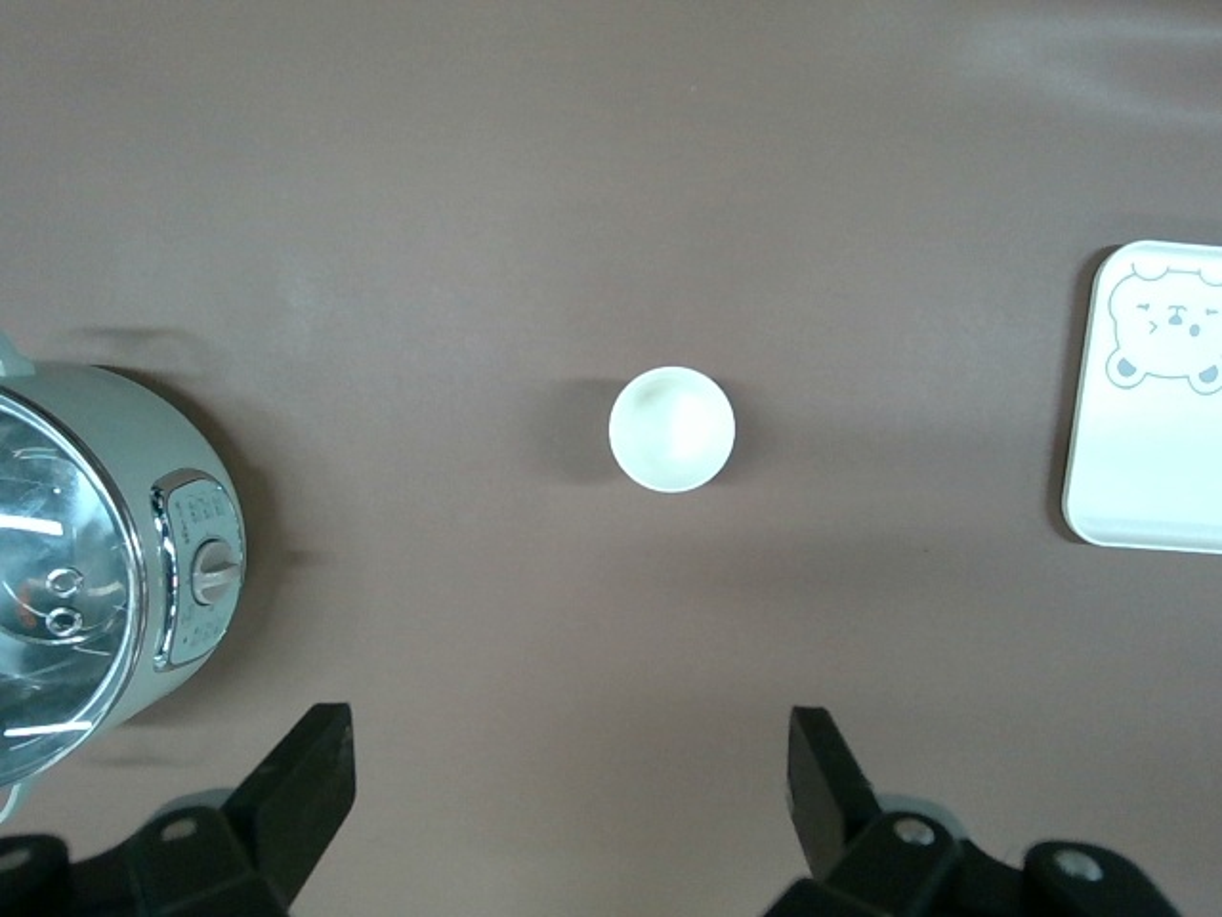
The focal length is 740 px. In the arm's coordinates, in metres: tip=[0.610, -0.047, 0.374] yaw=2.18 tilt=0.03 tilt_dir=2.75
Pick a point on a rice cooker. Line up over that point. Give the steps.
Rice cooker: pixel (121, 516)
Where the gripper would land: (590, 514)
Gap right in the image: about -0.255 m
Gap up in the image: about 0.023 m
Image right, in the arm's axes = (cos(yaw), sin(yaw)) = (cos(2.18), sin(2.18)) = (-0.572, 0.820)
Image up, in the arm's axes = (-sin(yaw), cos(yaw)) = (-0.820, -0.572)
Move = gap right * image right + gap up * image up = -0.255 * (-0.572, 0.820) + 0.023 * (-0.820, -0.572) = (0.127, -0.222) m
New position = tip + move = (0.610, -0.047) + (0.127, -0.222) = (0.737, -0.269) m
Distance to move = sqrt(0.127^2 + (-0.222)^2) = 0.256 m
Lined up before the move (within 0.02 m)? 0.256 >= 0.02, so no
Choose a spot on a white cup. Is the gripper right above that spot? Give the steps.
White cup: pixel (673, 419)
Where the gripper would land: (590, 514)
Gap right in the image: about 0.054 m
Gap up in the image: about 0.069 m
Image right, in the arm's axes = (cos(yaw), sin(yaw)) = (cos(2.18), sin(2.18)) = (-0.572, 0.820)
Image up, in the arm's axes = (-sin(yaw), cos(yaw)) = (-0.820, -0.572)
Move = gap right * image right + gap up * image up = 0.054 * (-0.572, 0.820) + 0.069 * (-0.820, -0.572) = (-0.087, 0.005) m
New position = tip + move = (0.610, -0.047) + (-0.087, 0.005) = (0.523, -0.042) m
Distance to move = sqrt((-0.087)^2 + 0.005^2) = 0.087 m
Lined up (within 0.02 m)? 0.087 >= 0.02, so no
